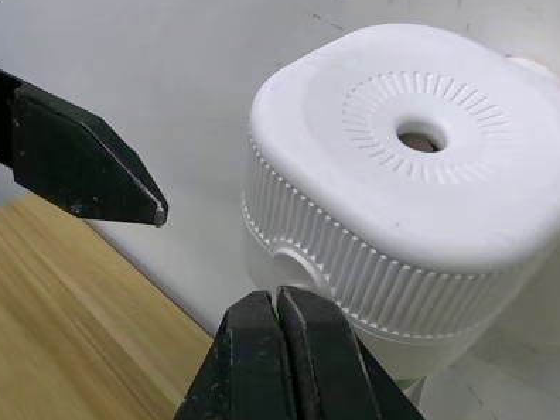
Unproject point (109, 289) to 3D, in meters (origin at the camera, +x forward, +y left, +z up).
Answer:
(0.447, 0.142, -0.066)

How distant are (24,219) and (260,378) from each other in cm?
53.3

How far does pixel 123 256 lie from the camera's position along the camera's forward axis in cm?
50.8

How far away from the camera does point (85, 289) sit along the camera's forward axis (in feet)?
1.47

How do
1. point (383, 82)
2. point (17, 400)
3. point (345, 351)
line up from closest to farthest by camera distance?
point (345, 351), point (383, 82), point (17, 400)

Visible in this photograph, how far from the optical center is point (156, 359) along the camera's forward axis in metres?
0.38

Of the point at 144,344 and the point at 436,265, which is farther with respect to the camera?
the point at 144,344

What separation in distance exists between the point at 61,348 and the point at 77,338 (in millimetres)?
14

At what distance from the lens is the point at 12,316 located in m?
0.42

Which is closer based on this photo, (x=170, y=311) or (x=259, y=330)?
(x=259, y=330)

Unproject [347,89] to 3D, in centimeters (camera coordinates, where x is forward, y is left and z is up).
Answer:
(11.8, -1.4, 2.5)

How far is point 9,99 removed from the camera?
6.00 inches

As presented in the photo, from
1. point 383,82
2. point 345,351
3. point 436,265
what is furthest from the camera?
point 383,82

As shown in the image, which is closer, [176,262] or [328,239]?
[328,239]

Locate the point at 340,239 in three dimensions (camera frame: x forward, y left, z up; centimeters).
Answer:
(10.0, -1.1, -0.5)

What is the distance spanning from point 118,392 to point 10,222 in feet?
0.86

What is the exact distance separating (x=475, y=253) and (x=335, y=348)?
0.03 m

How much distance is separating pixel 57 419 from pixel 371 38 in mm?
316

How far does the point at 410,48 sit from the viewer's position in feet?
0.43

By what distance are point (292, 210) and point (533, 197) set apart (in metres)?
0.04

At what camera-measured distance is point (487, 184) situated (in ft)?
0.34

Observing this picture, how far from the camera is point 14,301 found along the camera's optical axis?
17.05 inches

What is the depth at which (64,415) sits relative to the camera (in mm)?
339
